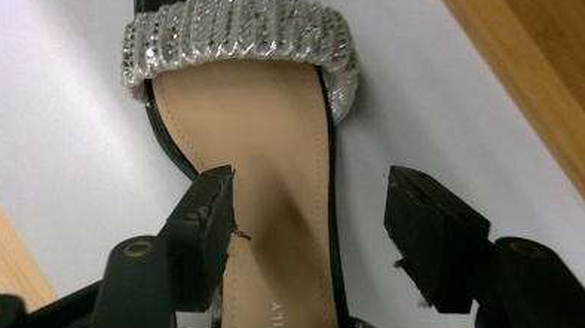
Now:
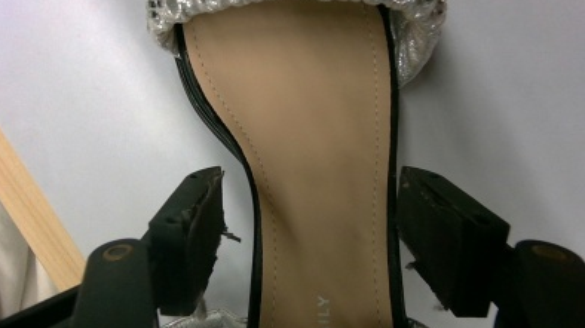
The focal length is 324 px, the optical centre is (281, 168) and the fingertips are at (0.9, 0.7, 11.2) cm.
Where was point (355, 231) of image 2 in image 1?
[301, 244]
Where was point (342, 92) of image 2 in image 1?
[287, 129]
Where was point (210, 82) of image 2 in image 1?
[175, 125]
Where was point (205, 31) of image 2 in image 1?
[171, 84]
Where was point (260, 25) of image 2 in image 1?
[215, 79]
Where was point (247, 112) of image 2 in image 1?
[208, 149]
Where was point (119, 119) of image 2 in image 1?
[94, 161]
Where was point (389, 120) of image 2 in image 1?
[328, 152]
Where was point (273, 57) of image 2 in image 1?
[229, 103]
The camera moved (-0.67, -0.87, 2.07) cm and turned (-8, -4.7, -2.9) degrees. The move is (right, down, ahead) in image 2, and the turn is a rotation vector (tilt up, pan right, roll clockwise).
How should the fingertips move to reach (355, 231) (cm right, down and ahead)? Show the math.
Same point in image 1: (301, 244)
Lens distortion: small
With the camera's turn undone = (301, 244) rotated by (8, 4.7, 2.9) degrees = (324, 199)
Shift in y = 199 - 231 = -32 px
Pixels from centre = 199 - 168 = 31 px
Depth = (focal length × move down - pixels from centre × move ahead) / shift = (324 × (-0.87) - 31 × 2.07) / (-32) = (-281.88 - 64.17) / (-32) = -346.05 / (-32) = 10.8 cm
Right of the camera = (x - centre x) × depth / focal length = (355 - 281) × 10.8 / 324 = 2.5 cm
Down from the camera = (y - centre y) × depth / focal length = (231 - 168) × 10.8 / 324 = 2.1 cm
From the fingertips = (right, down, depth) - fingertips = (2.5, 2.1, 10.8) - (0.9, 0.7, 11.2) = (1.6, 1.4, -0.4) cm
Would the fingertips close on that exact spot? maybe
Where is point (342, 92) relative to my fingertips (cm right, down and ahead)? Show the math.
Same point in image 1: (287, 129)
Lens distortion: small
With the camera's turn undone = (287, 129) rotated by (8, 4.7, 2.9) degrees = (317, 83)
Shift in x = 317 - 342 = -25 px
Pixels from centre = 317 - 281 = 36 px
Depth = (focal length × move right - pixels from centre × move ahead) / shift = (324 × (-0.67) - 36 × 2.07) / (-25) = (-217.08 - 74.52) / (-25) = -291.6 / (-25) = 11.7 cm
Right of the camera = (x - centre x) × depth / focal length = (342 - 281) × 11.7 / 324 = 2.2 cm
Down from the camera = (y - centre y) × depth / focal length = (92 - 168) × 11.7 / 324 = -2.7 cm
From the fingertips = (right, down, depth) - fingertips = (2.2, -2.7, 11.7) - (0.9, 0.7, 11.2) = (1.3, -3.4, 0.5) cm
Would the fingertips close on that exact spot? no
